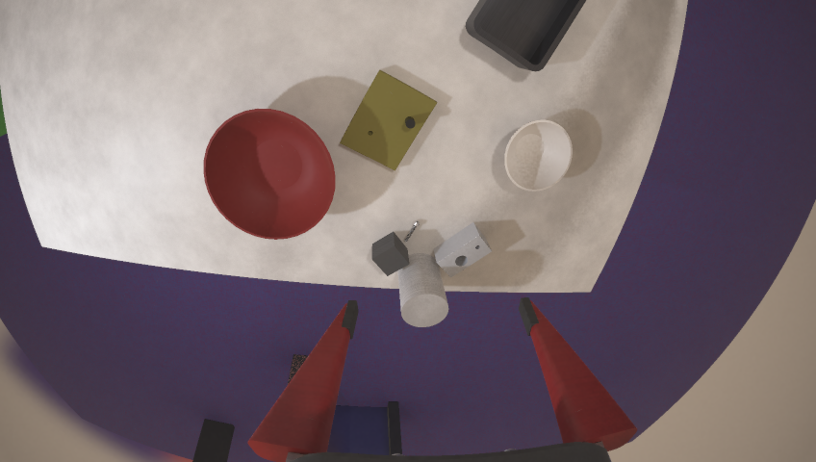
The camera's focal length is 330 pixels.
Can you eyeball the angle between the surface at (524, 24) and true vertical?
Roughly 90°.
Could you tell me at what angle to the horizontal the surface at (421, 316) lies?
Roughly 0°.
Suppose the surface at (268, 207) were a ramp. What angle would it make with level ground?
Roughly 43°.
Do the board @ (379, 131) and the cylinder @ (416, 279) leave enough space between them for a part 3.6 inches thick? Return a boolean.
True
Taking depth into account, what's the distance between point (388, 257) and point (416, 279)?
Roughly 1.8 inches.
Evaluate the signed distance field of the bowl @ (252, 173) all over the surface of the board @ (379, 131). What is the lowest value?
Roughly 0.9 inches.
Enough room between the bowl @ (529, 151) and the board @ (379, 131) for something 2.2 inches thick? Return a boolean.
True
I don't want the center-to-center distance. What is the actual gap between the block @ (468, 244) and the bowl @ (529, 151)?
Roughly 3.1 inches.
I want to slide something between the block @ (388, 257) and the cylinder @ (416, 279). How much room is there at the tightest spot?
Roughly 0.4 inches.
